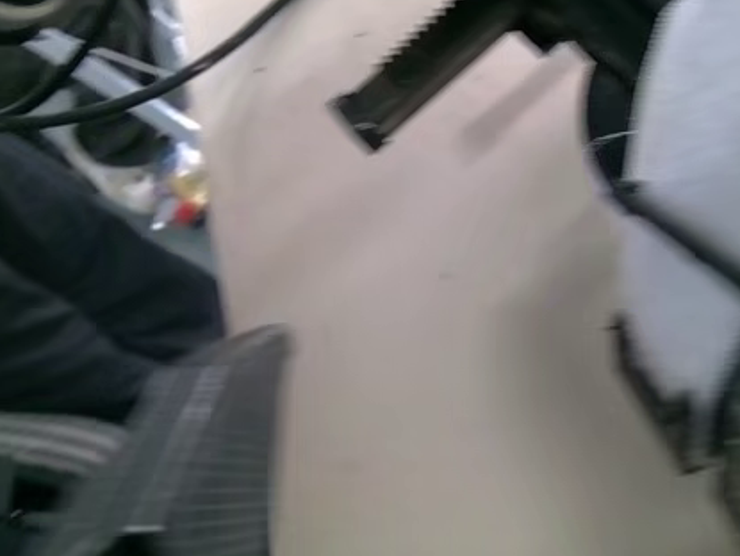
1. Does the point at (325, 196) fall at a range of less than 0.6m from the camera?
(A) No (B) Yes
(B) Yes
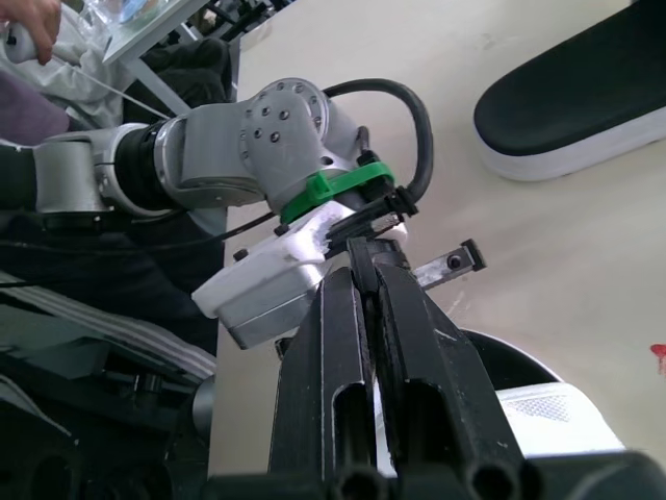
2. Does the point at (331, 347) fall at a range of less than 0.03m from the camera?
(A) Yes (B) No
(B) No
